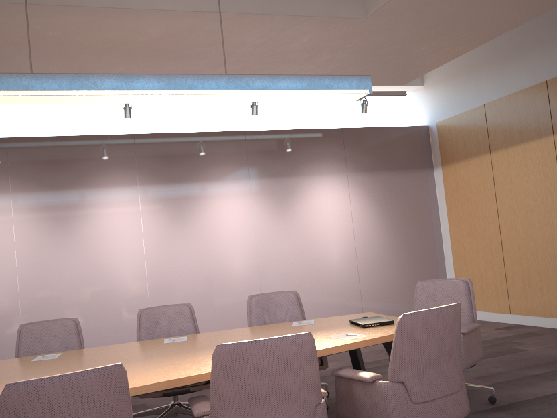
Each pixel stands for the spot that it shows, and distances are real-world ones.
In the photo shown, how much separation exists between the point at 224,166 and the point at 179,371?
5298mm

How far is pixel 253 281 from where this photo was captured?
8212mm

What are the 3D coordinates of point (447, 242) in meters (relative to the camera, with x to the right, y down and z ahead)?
(2.63, 0.52, 9.33)

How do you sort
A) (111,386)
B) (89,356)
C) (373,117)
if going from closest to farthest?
(111,386), (89,356), (373,117)

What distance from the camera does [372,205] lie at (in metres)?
9.04

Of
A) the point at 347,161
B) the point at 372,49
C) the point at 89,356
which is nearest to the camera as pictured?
the point at 89,356

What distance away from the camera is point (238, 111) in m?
8.74

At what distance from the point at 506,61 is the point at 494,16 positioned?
3138 mm

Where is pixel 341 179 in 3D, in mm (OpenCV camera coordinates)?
(929, -432, 8879)

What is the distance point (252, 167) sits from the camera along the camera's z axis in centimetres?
837

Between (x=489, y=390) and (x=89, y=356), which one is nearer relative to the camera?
(x=89, y=356)

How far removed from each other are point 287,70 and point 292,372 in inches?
153

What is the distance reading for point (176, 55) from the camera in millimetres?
5149

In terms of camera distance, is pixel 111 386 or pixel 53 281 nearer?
pixel 111 386

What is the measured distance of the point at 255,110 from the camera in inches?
278

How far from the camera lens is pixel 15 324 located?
23.1ft

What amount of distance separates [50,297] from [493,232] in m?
5.97

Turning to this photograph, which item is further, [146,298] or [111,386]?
[146,298]

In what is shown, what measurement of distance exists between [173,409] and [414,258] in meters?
5.49

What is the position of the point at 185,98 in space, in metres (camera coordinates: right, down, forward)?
(-0.62, -0.73, 3.93)

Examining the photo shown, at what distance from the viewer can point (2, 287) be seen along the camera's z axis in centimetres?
702

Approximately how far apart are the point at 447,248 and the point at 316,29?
5432 millimetres

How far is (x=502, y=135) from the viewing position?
319 inches
